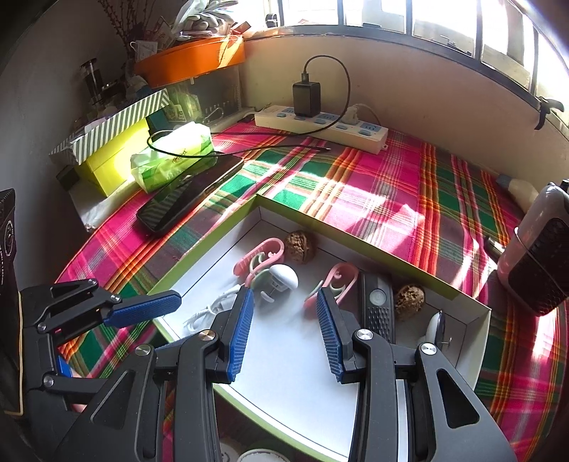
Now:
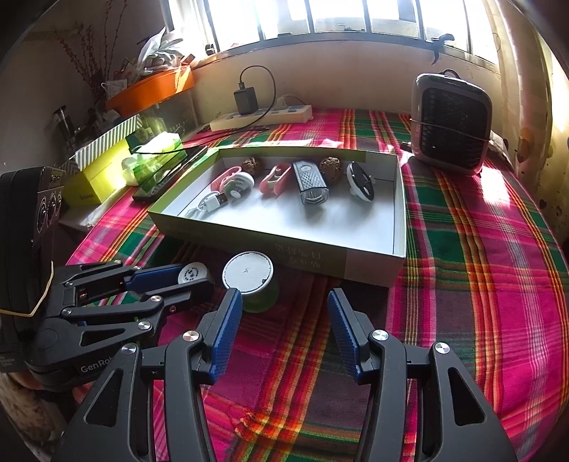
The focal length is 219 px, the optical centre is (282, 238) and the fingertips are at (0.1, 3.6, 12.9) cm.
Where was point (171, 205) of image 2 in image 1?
[174, 284]
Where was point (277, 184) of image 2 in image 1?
[333, 307]
